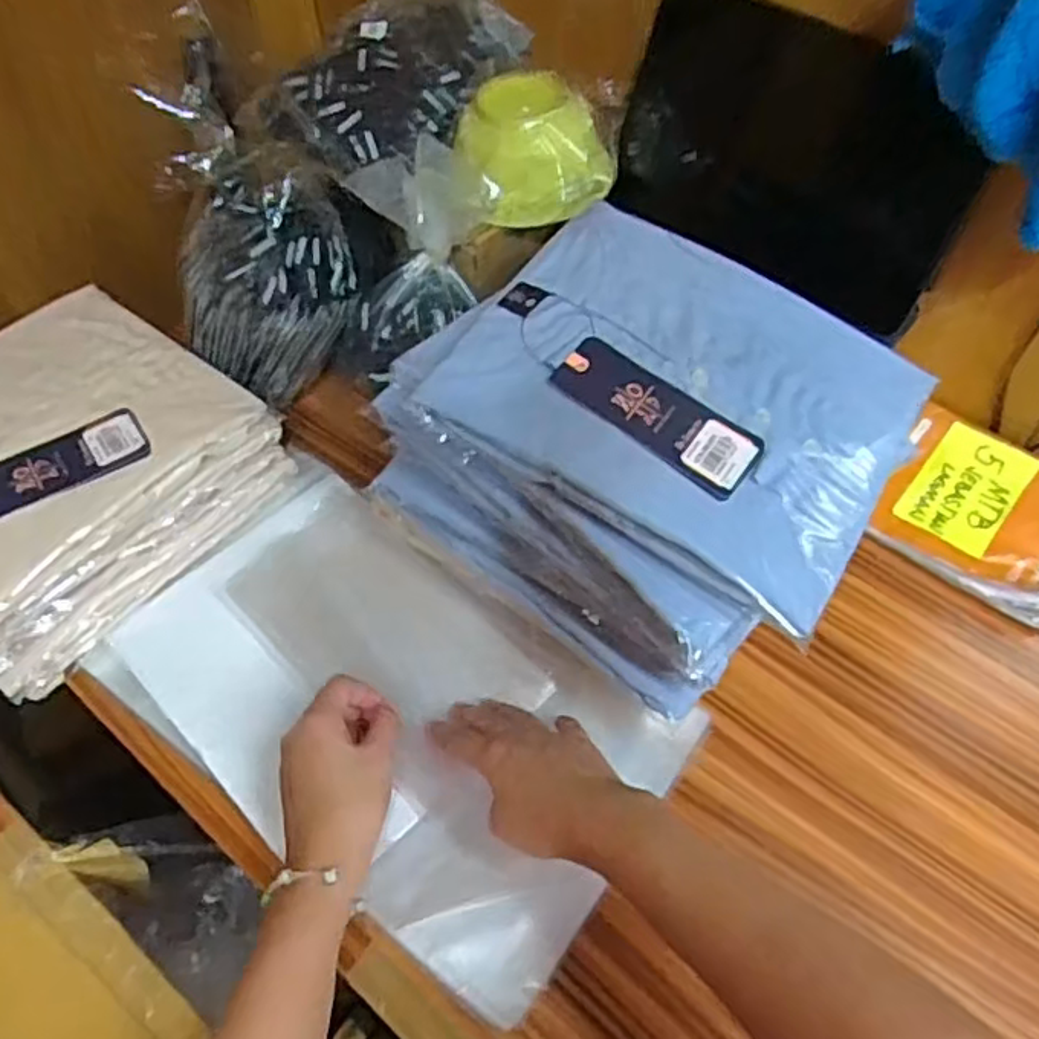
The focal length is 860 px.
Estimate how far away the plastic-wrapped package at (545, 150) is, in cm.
64.4
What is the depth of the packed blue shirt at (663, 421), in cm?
50.9
